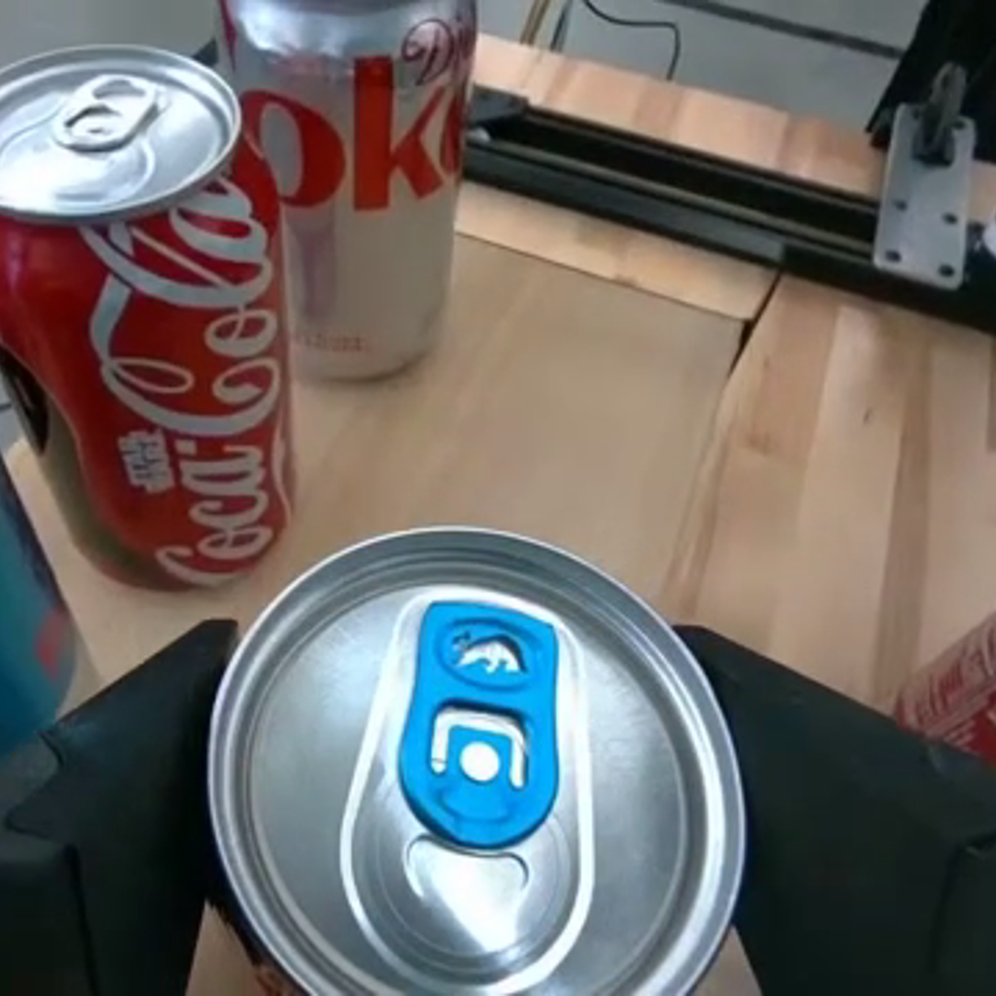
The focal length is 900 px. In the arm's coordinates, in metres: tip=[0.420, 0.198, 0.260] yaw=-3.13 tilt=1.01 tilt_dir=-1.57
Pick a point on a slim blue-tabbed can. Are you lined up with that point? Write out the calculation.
Slim blue-tabbed can: pixel (480, 762)
Spot straight below the gripper: (455, 662)
Offset right in the picture ~ 0.000 m
Offset up in the picture ~ -0.019 m
Picture right, in the arm's axes = (cos(yaw), sin(yaw)) = (cos(-3.13), sin(-3.13)) = (-1.000, -0.012)
Picture up, in the arm's axes = (-sin(yaw), cos(yaw)) = (0.012, -1.000)
Move = offset right * picture right + offset up * picture up = 0.000 * (-1.000, -0.012) + (-0.019) * (0.012, -1.000) = (0.000, 0.019) m
Target = tip + move = (0.420, 0.198) + (0.000, 0.019) = (0.420, 0.217) m
Distance to move = sqrt(0.000**2 + 0.019**2) = 0.019 m
Lined up (within 0.02 m)? 0.019 < 0.02, so yes
